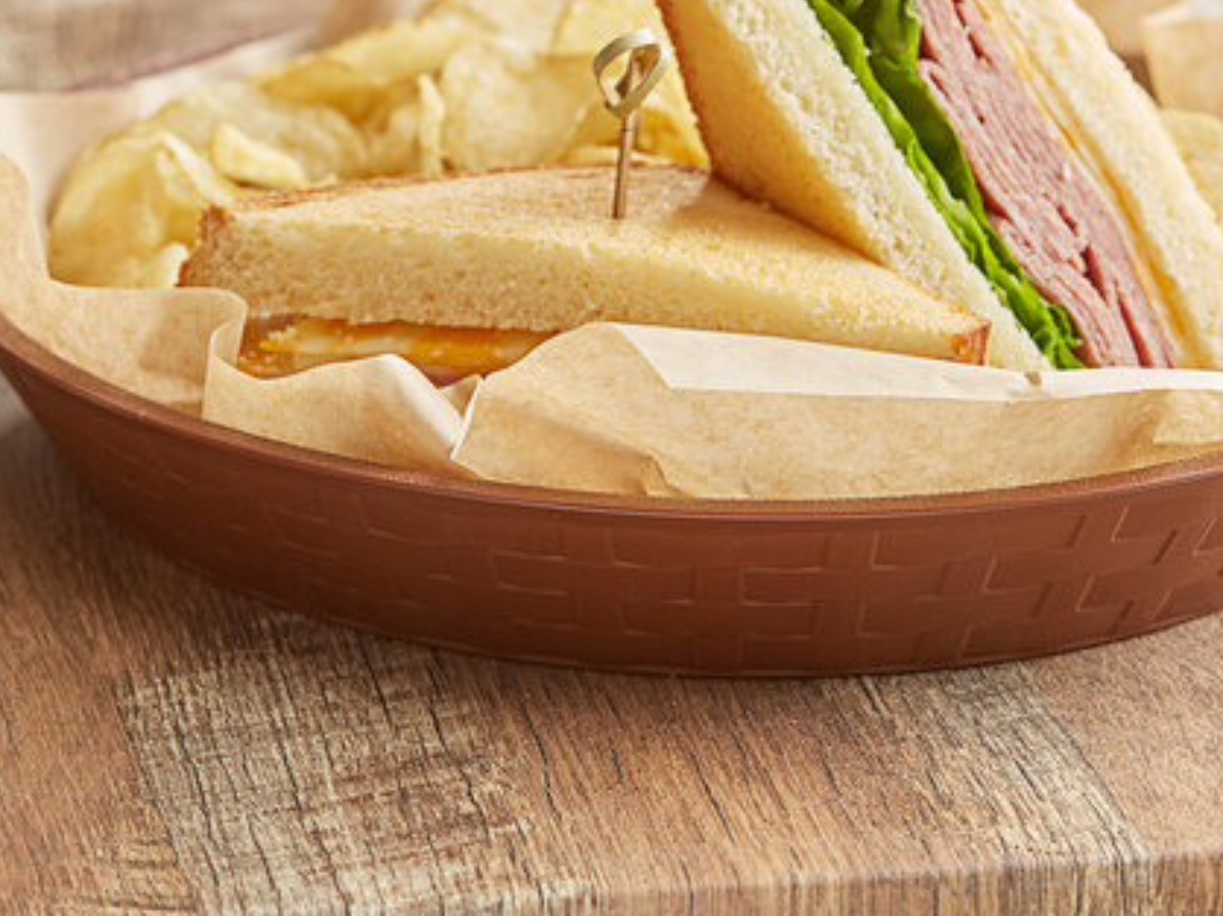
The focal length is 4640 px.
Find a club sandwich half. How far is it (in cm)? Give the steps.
Location: (542, 267)
Edges: (185, 261), (975, 314)
Size in the image = sqrt((975 - 185)**2 + (314 - 261)**2) = 792 px
Real size ~ 14.6 cm
Distance = focal length * real size / size in the image = 4640 * 14.6 / 792 = 85.5 cm
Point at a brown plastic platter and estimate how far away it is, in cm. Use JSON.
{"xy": [709, 545], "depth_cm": 80.3}
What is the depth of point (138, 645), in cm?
85.3
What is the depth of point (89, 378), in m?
0.847
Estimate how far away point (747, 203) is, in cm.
88.9
